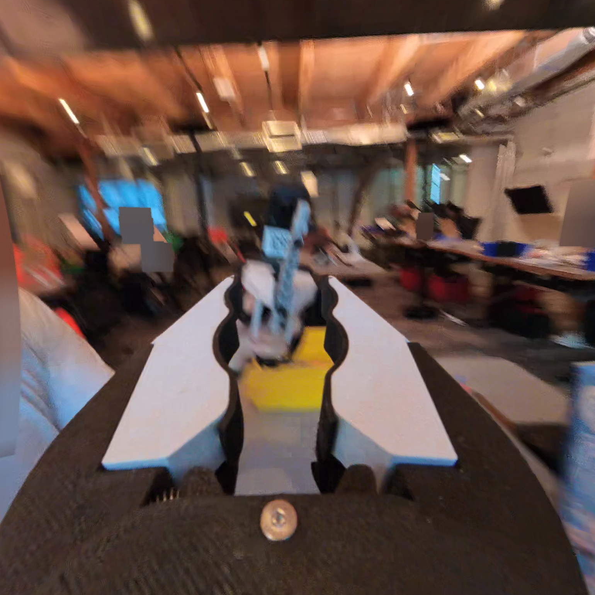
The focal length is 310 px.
Q: I'd like the distance from the camera to the spot at (317, 378). Answer in metres.
A: 0.60
Q: Determine whether the beam at (288, 282) or the spot at (241, 490) is closer to the camera.
A: beam at (288, 282)
Q: Next: the spot at (413, 6) or the spot at (35, 340), which is closer to the camera?
A: spot at (35, 340)
Q: Need to know if the spot at (500, 347) is further from the camera than the spot at (274, 58). Write 1 for yes and 0 for no.
A: 0
Q: Would you say the spot at (123, 39) sits under 2 metres away from the camera? Write 1 for yes and 0 for no.
A: 0
Q: How far apart are the beam at (288, 282) and the spot at (500, 347) in real space, point to point? Answer in metres.
A: 2.94
Q: Give an estimate of the distance between the spot at (35, 340) and the spot at (317, 378). Answer in metres.
A: 0.44
